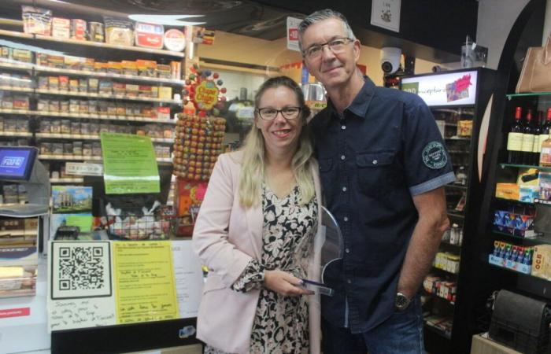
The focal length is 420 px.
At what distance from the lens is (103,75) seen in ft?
12.0

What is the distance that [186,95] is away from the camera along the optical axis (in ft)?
8.66

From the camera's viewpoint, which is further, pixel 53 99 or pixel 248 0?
pixel 53 99

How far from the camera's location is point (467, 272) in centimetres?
355

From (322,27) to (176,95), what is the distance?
96.2 inches

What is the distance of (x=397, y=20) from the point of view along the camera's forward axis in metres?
3.65

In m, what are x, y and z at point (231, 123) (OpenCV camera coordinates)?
(-0.31, -0.37, 2.92)

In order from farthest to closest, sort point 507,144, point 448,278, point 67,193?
point 448,278, point 507,144, point 67,193

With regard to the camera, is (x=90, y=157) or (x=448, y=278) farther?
(x=448, y=278)

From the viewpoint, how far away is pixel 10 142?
3.32 m

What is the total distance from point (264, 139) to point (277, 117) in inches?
6.1

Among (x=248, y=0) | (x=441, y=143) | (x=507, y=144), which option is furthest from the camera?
(x=507, y=144)

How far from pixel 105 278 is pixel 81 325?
8.3 inches

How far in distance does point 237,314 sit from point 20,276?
37.7 inches

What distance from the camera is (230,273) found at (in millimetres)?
1502

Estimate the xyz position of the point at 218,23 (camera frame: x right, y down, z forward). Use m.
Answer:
(-0.44, -1.18, 3.25)

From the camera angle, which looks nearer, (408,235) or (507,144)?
(408,235)

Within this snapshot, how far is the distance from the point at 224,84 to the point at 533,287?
3.26 m

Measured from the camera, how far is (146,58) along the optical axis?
3865 millimetres

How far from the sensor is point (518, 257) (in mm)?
3373

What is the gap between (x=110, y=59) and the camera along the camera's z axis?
371cm

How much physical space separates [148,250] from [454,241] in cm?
292

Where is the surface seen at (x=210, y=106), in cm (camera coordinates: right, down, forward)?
(-40, -43, 259)
